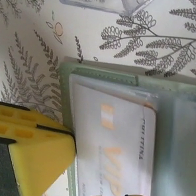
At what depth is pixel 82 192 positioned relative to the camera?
157 millimetres

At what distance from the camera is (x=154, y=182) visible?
109 millimetres

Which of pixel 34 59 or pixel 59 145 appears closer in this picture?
pixel 59 145

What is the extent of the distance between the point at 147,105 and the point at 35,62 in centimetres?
9.9

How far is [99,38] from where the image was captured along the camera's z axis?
0.124 m

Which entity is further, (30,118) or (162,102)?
(30,118)

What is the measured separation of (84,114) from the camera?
13.7 centimetres

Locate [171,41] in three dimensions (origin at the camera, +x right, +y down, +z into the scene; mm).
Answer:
(27, -20, 94)

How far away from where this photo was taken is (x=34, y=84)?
18.6 cm

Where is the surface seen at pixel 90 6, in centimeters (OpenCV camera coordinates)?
(-0.3, -4.3, 12.3)

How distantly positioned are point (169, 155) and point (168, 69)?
0.034 m

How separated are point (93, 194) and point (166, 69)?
0.087m

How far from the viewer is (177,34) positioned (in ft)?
0.302

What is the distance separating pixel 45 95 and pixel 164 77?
3.87 inches

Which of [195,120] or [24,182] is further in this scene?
[24,182]

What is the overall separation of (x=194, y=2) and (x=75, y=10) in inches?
2.57

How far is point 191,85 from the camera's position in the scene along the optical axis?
9.2 centimetres

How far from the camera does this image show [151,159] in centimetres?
10.6

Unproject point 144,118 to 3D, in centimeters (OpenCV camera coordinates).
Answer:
(1.9, 0.9, 10.5)

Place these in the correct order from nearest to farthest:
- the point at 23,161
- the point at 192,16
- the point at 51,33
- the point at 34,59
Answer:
the point at 192,16 < the point at 23,161 < the point at 51,33 < the point at 34,59

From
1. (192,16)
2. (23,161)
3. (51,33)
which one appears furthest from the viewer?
(51,33)

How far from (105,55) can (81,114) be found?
0.035 meters

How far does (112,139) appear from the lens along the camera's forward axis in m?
0.123
